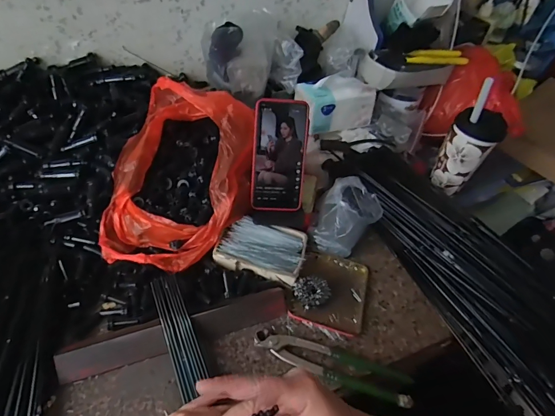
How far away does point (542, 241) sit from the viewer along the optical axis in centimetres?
119.0

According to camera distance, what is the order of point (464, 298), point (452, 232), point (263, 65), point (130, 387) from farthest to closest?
1. point (263, 65)
2. point (452, 232)
3. point (464, 298)
4. point (130, 387)

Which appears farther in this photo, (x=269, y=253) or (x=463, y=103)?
(x=463, y=103)

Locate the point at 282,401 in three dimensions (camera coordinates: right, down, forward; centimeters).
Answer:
(0.2, 13.5, 26.9)

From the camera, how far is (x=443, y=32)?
0.856m

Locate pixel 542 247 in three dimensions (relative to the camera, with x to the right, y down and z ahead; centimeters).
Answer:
(80.1, 11.7, 119.2)

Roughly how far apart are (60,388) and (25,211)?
0.252m

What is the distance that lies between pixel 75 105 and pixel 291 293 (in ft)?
1.575

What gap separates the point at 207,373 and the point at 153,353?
0.073 m

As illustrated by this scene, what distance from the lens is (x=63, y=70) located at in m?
0.645

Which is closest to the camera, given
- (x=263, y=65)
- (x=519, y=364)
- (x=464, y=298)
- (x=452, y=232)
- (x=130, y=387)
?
(x=130, y=387)

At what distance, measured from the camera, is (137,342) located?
461mm

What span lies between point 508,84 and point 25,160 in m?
0.943

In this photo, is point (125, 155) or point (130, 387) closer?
point (130, 387)

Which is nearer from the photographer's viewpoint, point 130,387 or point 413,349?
point 130,387

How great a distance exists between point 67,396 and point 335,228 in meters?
0.402

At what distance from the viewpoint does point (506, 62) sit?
98.8 cm

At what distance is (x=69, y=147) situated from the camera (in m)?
0.585

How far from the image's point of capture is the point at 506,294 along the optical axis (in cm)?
54.8

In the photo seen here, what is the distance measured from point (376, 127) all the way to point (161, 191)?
48.0 cm

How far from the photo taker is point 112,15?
25.94 inches

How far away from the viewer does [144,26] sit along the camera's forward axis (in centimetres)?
69.7

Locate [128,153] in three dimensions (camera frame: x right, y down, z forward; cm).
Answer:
(-22.5, -8.2, 55.0)
